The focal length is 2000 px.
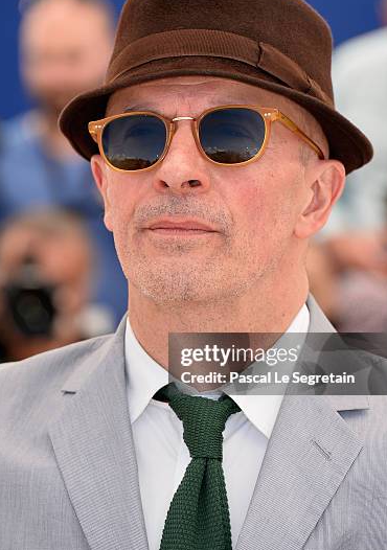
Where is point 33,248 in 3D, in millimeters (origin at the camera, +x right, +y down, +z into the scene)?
(-648, -108, 8144)

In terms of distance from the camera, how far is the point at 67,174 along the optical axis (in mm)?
8742

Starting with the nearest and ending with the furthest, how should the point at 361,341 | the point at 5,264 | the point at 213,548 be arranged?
1. the point at 213,548
2. the point at 361,341
3. the point at 5,264

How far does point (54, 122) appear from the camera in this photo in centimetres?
896

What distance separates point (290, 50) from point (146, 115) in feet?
1.23

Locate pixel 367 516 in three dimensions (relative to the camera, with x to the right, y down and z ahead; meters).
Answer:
(0.35, 0.48, 4.02)

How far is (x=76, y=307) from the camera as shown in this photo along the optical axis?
7.91m

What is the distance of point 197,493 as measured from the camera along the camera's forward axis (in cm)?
403

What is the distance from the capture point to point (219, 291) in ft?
14.0

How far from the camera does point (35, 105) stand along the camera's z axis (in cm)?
910

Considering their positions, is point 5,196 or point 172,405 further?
point 5,196

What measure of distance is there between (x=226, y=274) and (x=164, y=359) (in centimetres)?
34

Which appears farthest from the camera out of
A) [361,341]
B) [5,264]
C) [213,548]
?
[5,264]

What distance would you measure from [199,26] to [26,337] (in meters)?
3.03

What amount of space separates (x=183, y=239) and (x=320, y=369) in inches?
19.7

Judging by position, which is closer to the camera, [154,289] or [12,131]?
[154,289]

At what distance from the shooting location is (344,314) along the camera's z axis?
705cm

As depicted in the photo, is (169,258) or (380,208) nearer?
(169,258)

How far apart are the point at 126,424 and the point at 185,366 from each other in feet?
0.80

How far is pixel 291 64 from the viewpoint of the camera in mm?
4385

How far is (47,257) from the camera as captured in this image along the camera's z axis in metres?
8.14

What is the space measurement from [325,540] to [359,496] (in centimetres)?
13

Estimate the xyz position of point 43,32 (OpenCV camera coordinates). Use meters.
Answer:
(-0.69, -1.11, 9.14)
